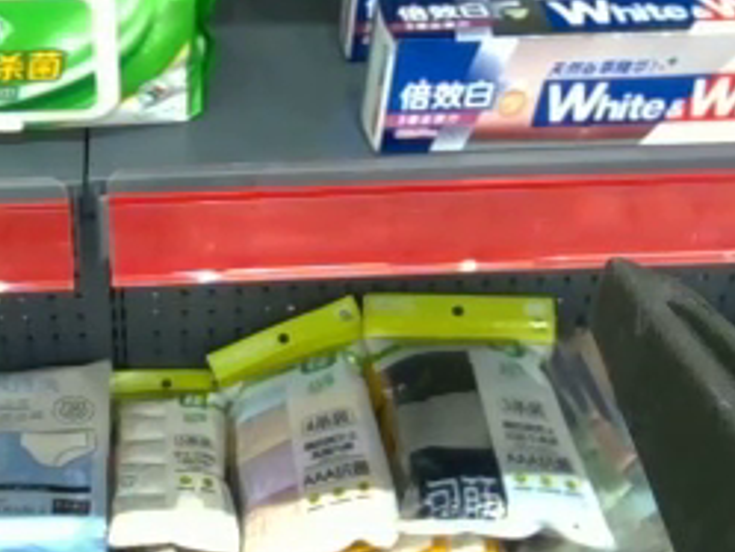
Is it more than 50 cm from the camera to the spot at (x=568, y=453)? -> Yes.
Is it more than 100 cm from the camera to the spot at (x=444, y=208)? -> No.
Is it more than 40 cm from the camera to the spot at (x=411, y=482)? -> Yes.
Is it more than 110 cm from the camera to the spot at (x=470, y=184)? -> No.
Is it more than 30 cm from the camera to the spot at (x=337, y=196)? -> Yes.
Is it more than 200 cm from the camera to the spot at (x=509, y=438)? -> No.
